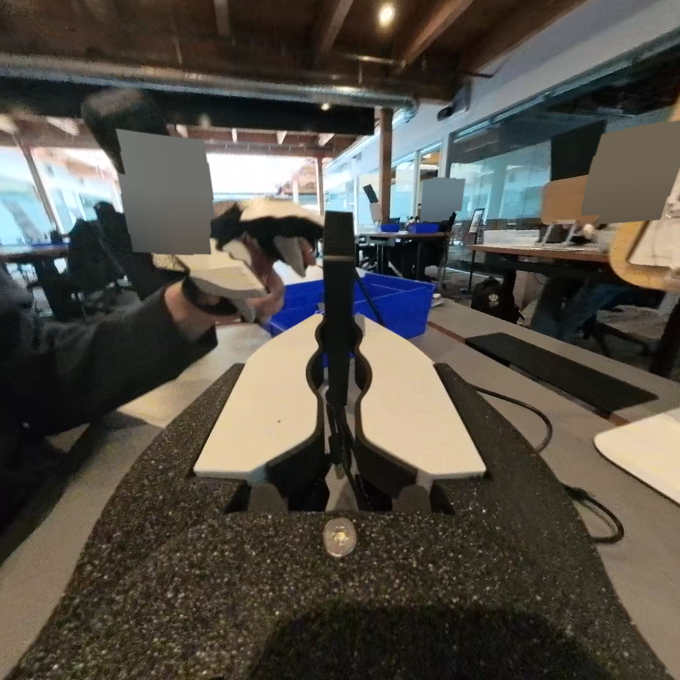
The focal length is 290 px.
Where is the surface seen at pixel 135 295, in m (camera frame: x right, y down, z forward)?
(-2.912, -0.637, 4.054)

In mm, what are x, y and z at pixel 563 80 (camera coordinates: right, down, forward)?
(2636, -3053, 3362)

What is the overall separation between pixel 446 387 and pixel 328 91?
549.6 cm

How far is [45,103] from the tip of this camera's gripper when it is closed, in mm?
6158

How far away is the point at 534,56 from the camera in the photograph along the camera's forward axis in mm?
3650

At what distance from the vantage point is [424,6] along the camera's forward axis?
11.572 feet

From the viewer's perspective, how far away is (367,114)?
192.49 inches

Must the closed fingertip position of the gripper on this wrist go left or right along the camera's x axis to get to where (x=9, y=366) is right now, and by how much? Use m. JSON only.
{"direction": "left", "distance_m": 0.302}

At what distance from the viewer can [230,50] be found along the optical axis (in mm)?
3794

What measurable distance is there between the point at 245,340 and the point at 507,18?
5.88m

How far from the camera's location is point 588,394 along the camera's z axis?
376 mm

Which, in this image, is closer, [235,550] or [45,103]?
[235,550]

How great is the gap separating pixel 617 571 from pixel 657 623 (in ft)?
0.09

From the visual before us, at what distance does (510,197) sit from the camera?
14.222 feet

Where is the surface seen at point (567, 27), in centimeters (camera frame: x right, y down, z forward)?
(260.2, -357.6, 326.7)

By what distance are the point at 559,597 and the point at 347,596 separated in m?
0.03

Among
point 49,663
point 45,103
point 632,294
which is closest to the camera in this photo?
point 49,663

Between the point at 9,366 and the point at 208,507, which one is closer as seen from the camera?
the point at 208,507

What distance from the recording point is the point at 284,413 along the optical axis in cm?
7.6

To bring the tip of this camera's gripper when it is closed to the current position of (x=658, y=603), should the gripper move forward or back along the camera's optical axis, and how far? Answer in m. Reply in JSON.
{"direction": "forward", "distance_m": 0.029}

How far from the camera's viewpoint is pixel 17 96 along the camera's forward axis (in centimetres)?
365.5

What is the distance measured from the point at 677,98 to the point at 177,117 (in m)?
5.85

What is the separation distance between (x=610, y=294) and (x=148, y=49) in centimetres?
561.0

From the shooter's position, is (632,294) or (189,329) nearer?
(189,329)

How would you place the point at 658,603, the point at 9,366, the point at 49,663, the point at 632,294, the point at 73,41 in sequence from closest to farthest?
the point at 49,663
the point at 658,603
the point at 9,366
the point at 632,294
the point at 73,41

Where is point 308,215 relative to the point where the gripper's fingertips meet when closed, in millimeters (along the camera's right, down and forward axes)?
(-20, -70, 41)

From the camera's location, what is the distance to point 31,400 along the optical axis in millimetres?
278
